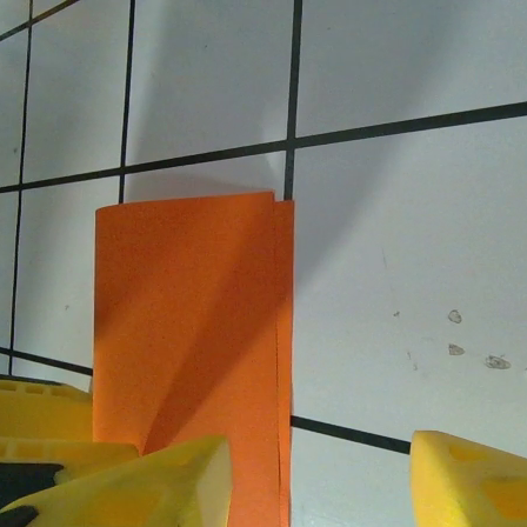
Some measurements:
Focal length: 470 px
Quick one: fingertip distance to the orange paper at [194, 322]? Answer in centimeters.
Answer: around 10 cm
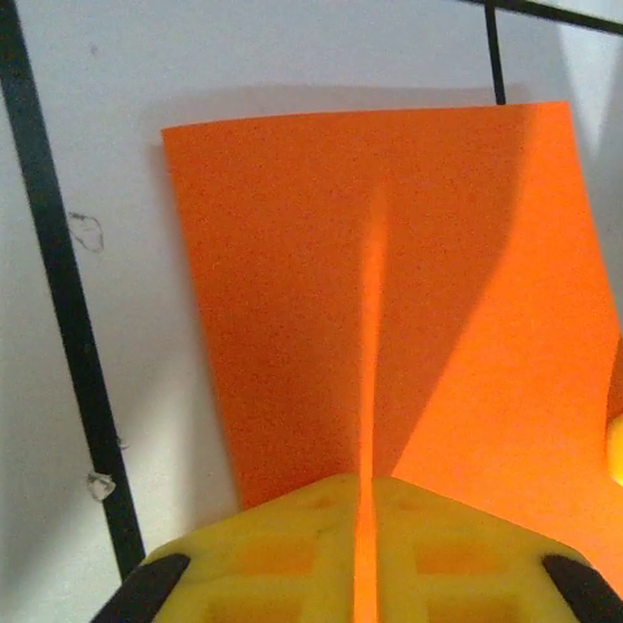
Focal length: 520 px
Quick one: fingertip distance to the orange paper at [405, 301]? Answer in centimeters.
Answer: around 4 cm
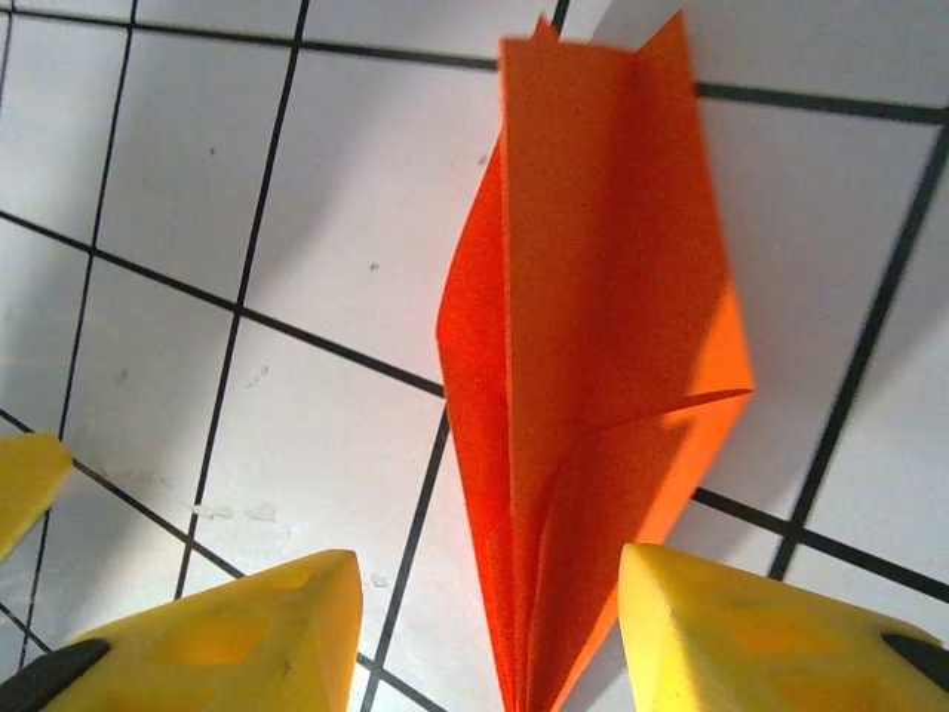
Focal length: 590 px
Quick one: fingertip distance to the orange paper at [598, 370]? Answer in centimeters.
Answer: around 8 cm
